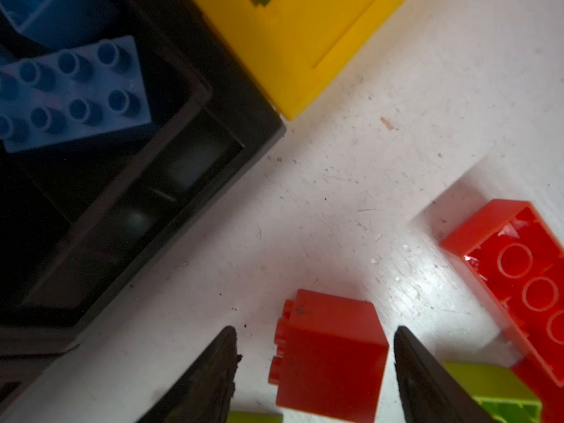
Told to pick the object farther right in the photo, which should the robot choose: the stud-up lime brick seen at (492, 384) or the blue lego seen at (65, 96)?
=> the stud-up lime brick
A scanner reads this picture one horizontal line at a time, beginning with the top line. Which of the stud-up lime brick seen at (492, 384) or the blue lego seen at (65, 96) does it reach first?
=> the blue lego
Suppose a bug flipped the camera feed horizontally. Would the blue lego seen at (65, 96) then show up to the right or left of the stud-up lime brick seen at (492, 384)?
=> right
